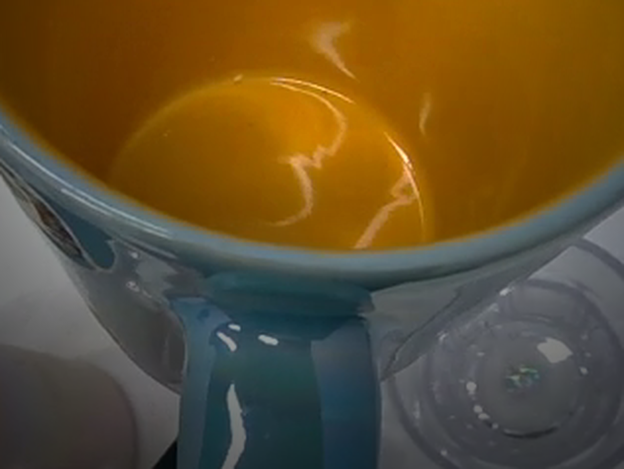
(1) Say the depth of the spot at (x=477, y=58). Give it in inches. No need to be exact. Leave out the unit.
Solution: 5
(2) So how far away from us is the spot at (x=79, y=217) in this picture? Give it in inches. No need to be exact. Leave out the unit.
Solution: 3
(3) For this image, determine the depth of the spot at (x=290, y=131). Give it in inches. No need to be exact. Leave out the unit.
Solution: 6
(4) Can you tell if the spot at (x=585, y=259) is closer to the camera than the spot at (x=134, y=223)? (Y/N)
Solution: N.
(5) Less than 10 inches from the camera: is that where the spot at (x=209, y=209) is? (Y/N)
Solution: Y.
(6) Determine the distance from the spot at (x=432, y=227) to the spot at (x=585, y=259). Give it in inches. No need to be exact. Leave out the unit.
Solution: 8
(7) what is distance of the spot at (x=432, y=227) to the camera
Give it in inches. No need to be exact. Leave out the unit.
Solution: 6
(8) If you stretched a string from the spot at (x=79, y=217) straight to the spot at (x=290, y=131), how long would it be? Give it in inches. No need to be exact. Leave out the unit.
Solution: 4
